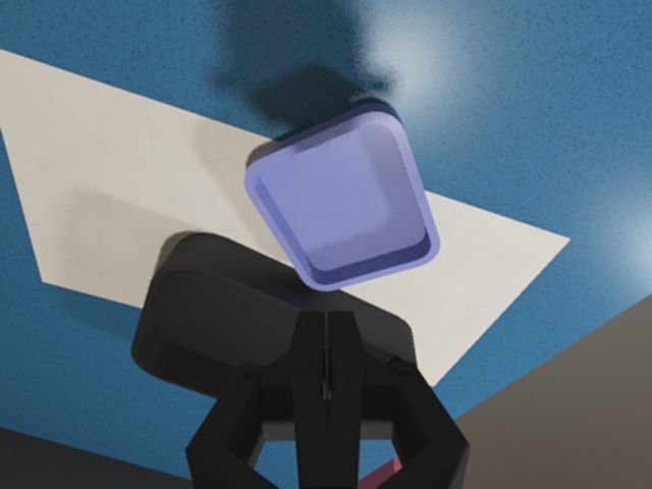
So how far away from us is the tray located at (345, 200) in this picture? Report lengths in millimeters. Close to 295mm.
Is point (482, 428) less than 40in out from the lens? No.
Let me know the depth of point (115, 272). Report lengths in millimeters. I'd say 376mm.
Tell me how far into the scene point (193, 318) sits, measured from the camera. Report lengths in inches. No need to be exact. About 16in from the camera.
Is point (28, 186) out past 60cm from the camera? No.
